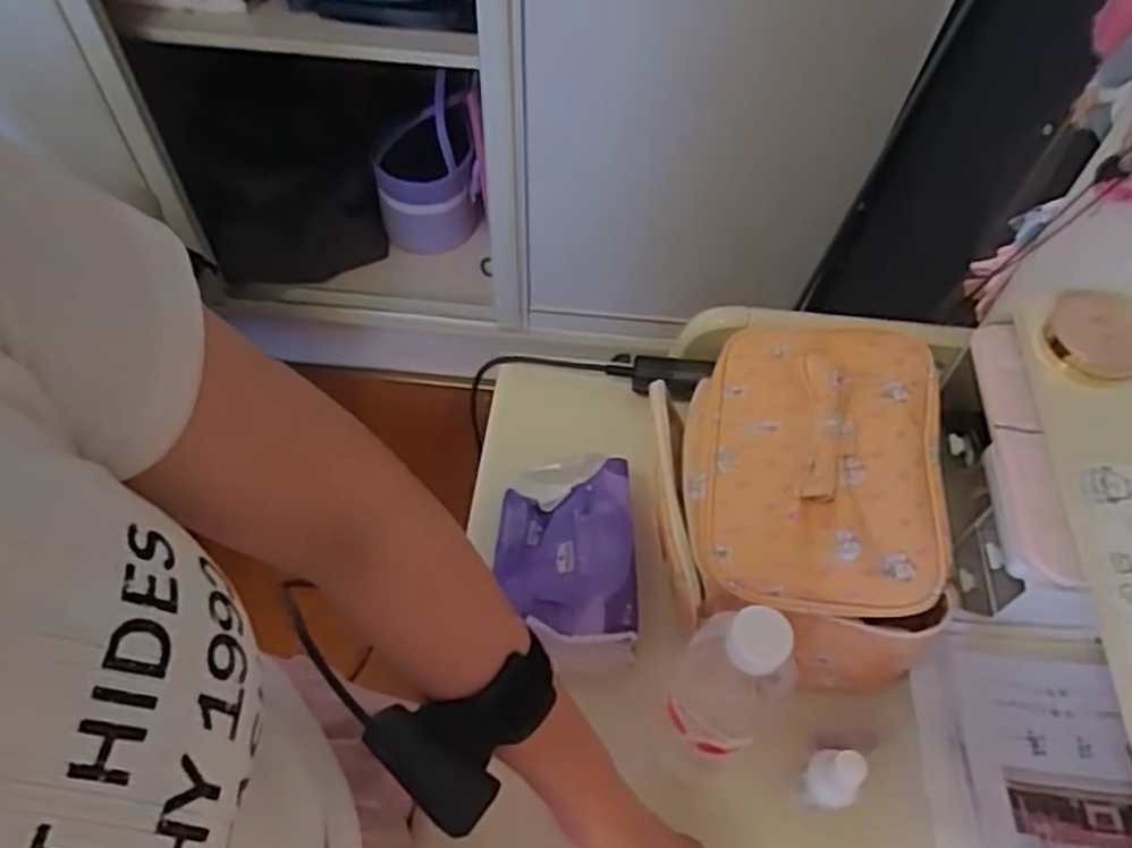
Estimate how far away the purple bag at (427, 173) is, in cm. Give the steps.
Opposite edges: (436, 71), (463, 244)
Actual size ≈ 34.7 cm
Size in pixels = √((463 - 436)² + (244 - 71)²) = 175 px
Focal length ≈ 820 px
Distance = focal length × actual size / size in pixels = 820 × 34.7 / 175 = 162.6 cm
